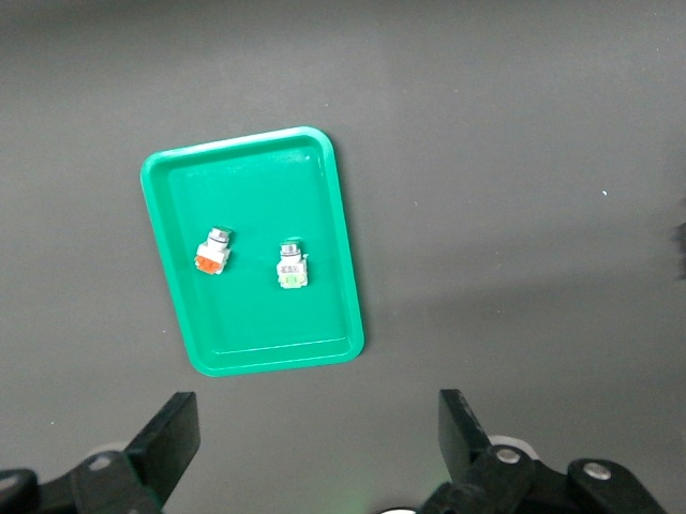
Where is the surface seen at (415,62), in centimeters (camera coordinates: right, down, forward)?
(8.7, -25.2, 52.3)

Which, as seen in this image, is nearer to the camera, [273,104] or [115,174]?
[273,104]

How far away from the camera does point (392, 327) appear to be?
2.014 ft

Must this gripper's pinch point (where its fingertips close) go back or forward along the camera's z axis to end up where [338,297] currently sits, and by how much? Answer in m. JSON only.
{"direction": "forward", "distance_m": 0.442}

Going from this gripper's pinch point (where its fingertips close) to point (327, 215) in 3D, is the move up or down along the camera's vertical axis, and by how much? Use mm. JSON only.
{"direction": "up", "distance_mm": 126}

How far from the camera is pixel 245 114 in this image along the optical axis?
55.2cm

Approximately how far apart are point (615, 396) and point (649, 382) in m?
0.050

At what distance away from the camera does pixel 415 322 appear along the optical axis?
2.002 ft

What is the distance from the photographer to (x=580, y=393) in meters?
0.620

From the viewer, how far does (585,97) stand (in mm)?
520

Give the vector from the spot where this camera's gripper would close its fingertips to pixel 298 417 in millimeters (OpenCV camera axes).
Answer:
(-66, 187, 498)

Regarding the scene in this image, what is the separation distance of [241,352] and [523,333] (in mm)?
422

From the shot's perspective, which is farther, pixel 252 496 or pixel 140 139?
pixel 252 496

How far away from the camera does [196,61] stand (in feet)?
1.770

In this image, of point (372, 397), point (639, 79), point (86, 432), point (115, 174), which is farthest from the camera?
point (86, 432)

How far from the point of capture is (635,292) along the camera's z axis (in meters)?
0.578

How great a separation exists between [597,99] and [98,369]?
825mm

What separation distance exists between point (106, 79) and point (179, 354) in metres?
0.407

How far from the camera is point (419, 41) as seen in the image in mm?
516

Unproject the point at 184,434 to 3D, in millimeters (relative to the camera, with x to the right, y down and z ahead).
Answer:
(-54, 58, 139)

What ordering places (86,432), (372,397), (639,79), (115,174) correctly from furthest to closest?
(86,432) → (372,397) → (115,174) → (639,79)

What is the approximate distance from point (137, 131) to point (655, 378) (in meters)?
0.822

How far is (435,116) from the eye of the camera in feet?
1.762

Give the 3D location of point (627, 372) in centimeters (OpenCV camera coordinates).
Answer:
(41.5, 16.3, 60.7)

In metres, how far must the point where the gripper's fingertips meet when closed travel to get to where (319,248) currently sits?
0.435

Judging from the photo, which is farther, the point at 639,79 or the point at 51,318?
the point at 51,318

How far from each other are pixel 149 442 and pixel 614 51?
628 millimetres
